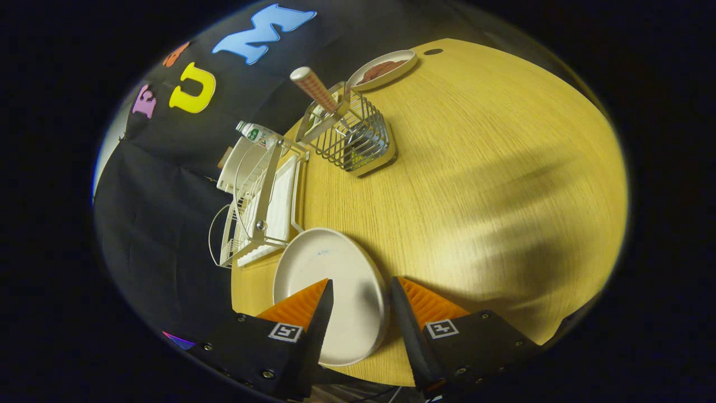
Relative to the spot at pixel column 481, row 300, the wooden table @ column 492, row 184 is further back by 2.8 cm.
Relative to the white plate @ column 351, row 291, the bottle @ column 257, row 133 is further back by 25.1 cm.
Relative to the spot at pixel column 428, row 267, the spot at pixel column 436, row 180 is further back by 2.8 cm.
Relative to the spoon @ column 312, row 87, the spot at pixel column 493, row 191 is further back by 2.7 cm.
